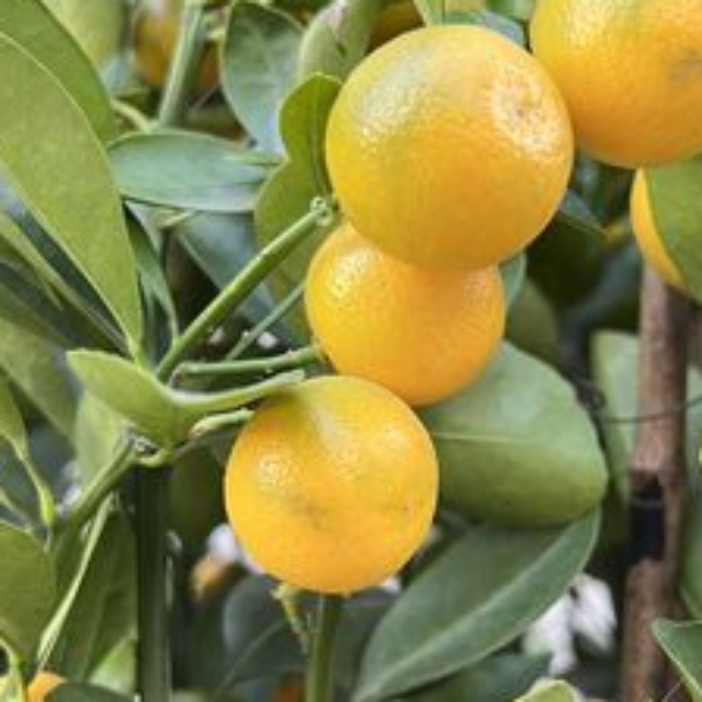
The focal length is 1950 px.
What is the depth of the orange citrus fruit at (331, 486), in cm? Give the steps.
Edges: (331, 375), (331, 596)
Real span ≈ 4.7 cm
Span in pixels = 596 - 375 = 221 px
Depth = focal length * real span / span in pixels = 1950 * 4.7 / 221 = 41.5 cm
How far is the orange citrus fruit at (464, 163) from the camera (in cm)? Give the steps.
Edges: (324, 146), (574, 146)
Real span ≈ 5.0 cm
Span in pixels = 574 - 324 = 250 px
Depth = focal length * real span / span in pixels = 1950 * 5.0 / 250 = 39.0 cm
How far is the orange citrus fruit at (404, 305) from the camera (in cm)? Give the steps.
Edges: (303, 293), (497, 348)
Real span ≈ 4.5 cm
Span in pixels = sqrt((497 - 303)^2 + (348 - 293)^2) = 202 px
Depth = focal length * real span / span in pixels = 1950 * 4.5 / 202 = 43.4 cm
